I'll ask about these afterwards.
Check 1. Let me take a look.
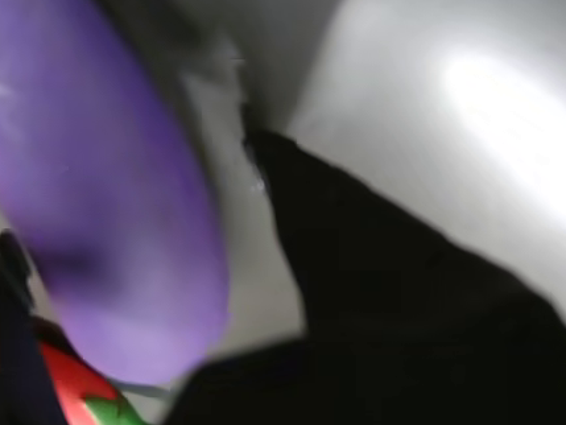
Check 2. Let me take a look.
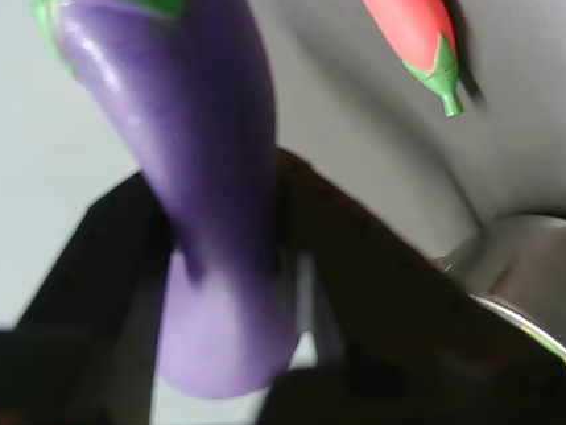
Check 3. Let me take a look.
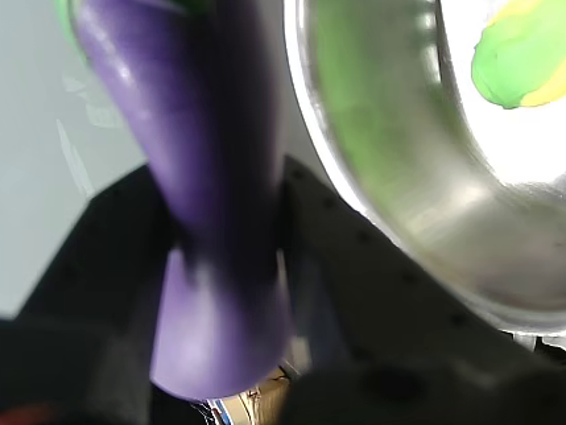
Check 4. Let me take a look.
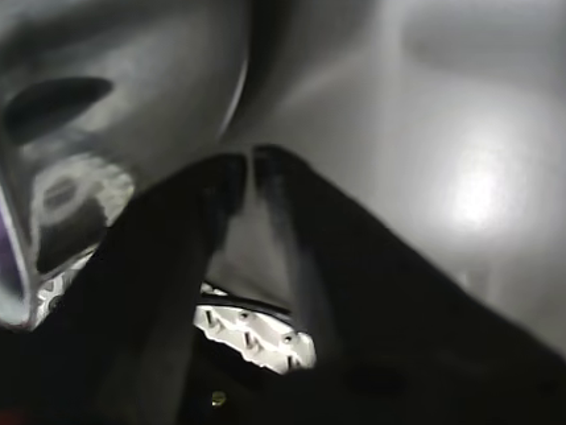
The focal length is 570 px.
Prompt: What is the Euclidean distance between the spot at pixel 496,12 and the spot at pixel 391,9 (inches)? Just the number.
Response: 1.1

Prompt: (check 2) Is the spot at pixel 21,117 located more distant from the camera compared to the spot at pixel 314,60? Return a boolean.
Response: true

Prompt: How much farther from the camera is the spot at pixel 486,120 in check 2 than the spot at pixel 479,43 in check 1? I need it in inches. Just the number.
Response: 8.3

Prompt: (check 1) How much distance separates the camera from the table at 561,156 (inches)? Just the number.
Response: 5.4

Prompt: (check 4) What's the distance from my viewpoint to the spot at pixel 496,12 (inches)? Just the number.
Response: 4.7

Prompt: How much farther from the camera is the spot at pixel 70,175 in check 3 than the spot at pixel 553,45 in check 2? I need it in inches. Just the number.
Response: 10.0

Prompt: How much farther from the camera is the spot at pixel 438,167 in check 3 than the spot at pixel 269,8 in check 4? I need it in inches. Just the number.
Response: 6.3

